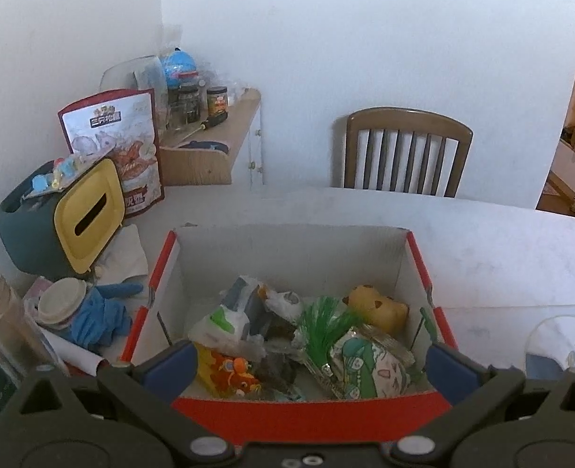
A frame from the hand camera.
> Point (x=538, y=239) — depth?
approx. 55.6 cm
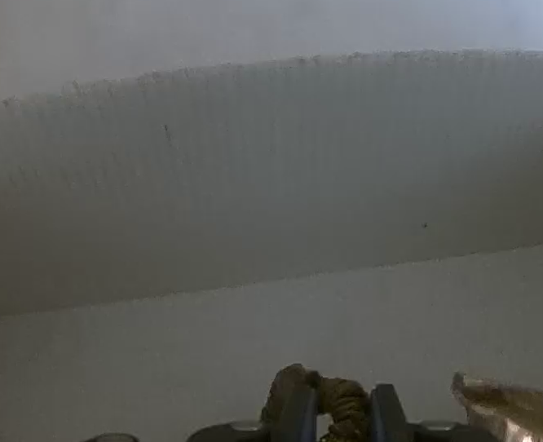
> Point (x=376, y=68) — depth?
approx. 16.1 cm
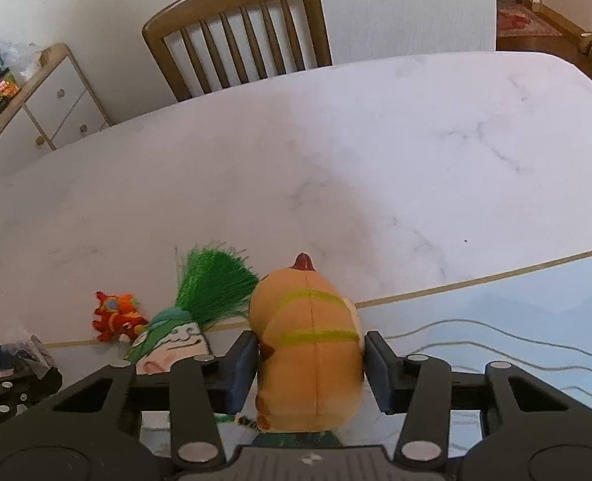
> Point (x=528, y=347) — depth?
approx. 17.1 cm
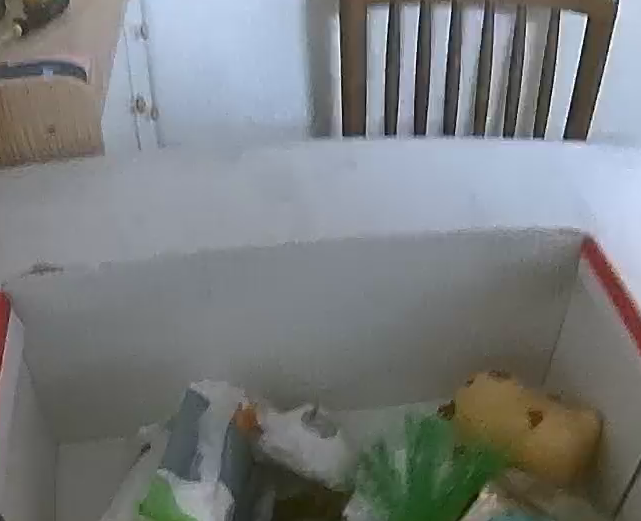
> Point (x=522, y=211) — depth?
approx. 55.0 cm
